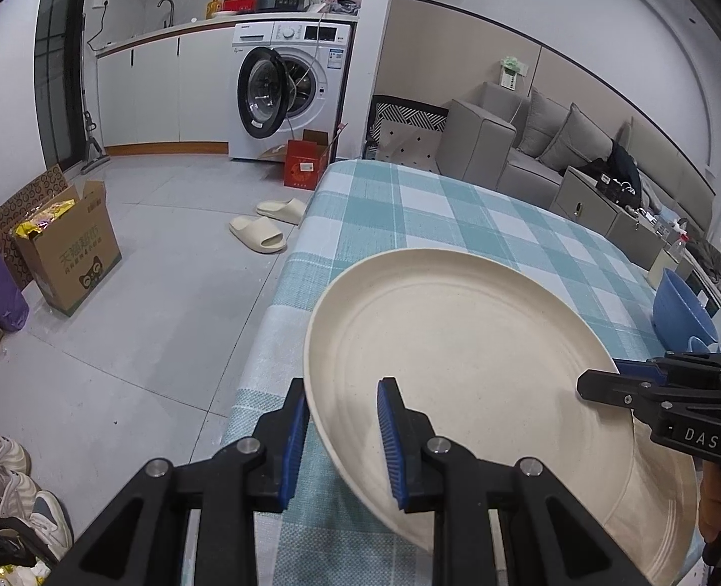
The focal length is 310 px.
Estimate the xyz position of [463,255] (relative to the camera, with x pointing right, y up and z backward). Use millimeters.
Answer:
(72, 27, -207)

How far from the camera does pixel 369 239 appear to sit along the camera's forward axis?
32.7cm

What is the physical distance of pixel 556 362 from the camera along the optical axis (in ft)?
0.570

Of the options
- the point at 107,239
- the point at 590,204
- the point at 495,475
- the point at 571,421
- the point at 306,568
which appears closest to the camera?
the point at 495,475

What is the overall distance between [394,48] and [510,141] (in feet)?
3.463

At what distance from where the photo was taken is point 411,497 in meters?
0.062

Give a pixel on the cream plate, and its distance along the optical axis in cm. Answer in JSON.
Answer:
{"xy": [468, 355], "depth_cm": 17.0}

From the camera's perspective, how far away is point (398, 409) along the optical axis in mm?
98

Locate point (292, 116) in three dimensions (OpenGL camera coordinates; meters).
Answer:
(-0.344, 0.929, -1.397)

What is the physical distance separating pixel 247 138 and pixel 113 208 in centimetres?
81.2

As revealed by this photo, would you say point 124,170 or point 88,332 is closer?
point 88,332

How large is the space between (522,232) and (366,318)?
1.263 feet

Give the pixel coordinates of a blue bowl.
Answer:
[684,310]

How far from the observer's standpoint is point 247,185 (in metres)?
1.363

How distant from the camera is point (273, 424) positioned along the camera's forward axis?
3.48 inches

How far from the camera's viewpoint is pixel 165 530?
0.140ft

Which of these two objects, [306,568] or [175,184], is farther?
[175,184]

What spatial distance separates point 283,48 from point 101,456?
5.701 ft

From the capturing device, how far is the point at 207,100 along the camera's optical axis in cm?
140.4
